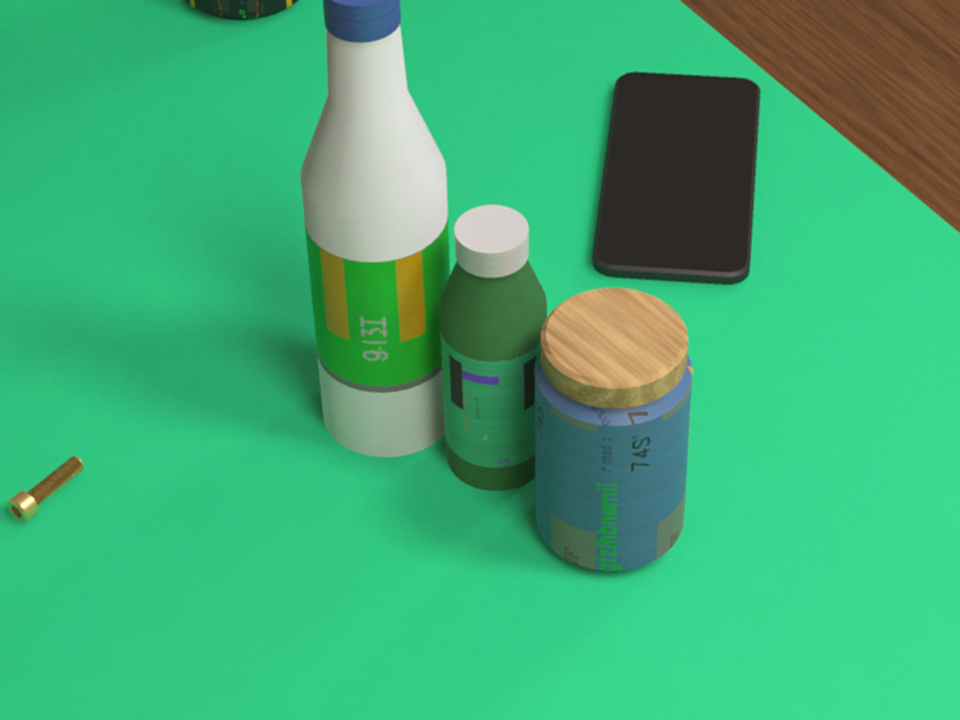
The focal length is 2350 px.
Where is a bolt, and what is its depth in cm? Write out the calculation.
Position in the image: (43, 490)
Edge pixels: (12, 514), (80, 460)
Size in pixels = √((80 - 12)² + (514 - 460)²) = 87 px
Actual size ≈ 3.8 cm
Depth = focal length × actual size / size in pixels = 2350 × 3.8 / 87 = 102.6 cm
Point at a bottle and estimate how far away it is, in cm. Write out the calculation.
Position in the image: (375, 240)
Edge pixels: (305, 230), (447, 224)
Size in pixels = √((447 - 305)² + (230 - 224)²) = 142 px
Actual size ≈ 5.9 cm
Depth = focal length × actual size / size in pixels = 2350 × 5.9 / 142 = 97.6 cm
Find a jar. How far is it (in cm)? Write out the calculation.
Position in the image: (612, 428)
Edge pixels: (614, 288), (614, 570)
Size in pixels = 570 - 288 = 282 px
Actual size ≈ 12.1 cm
Depth = focal length × actual size / size in pixels = 2350 × 12.1 / 282 = 100.8 cm
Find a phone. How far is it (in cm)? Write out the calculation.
Position in the image: (679, 179)
Edge pixels: (603, 173), (754, 182)
Size in pixels = √((754 - 603)² + (182 - 173)²) = 151 px
Actual size ≈ 7.5 cm
Depth = focal length × actual size / size in pixels = 2350 × 7.5 / 151 = 116.7 cm
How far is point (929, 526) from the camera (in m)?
1.004
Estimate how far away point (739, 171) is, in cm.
116.6
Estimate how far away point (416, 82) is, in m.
1.238
